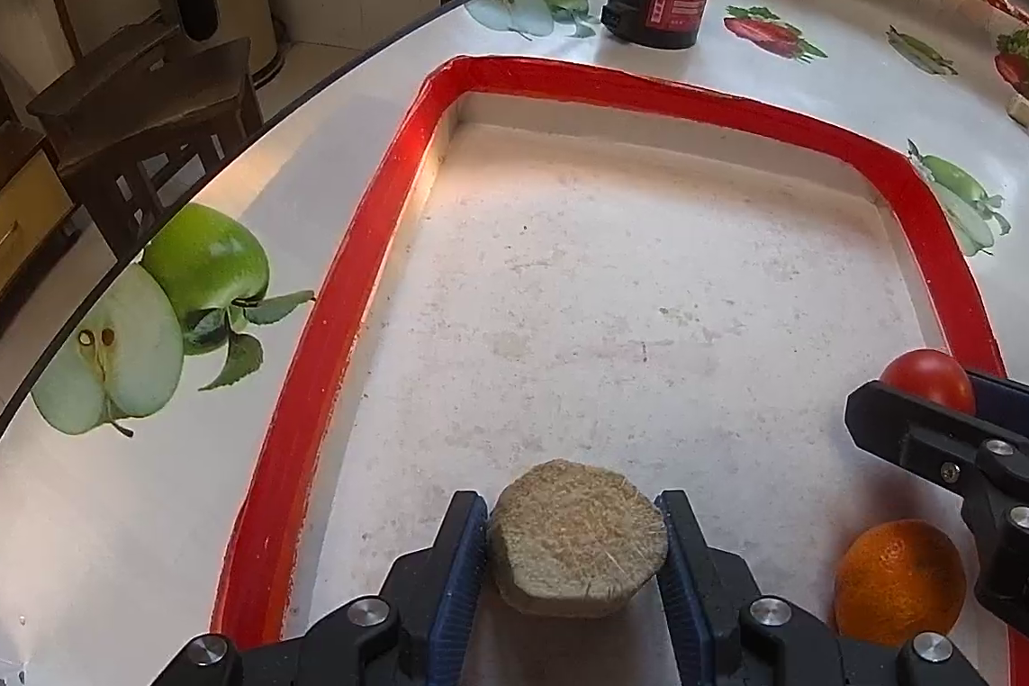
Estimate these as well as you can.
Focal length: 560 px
Point to the red-rimmed tray, then give the depth in centimeters.
(344,332), 13.2 centimeters
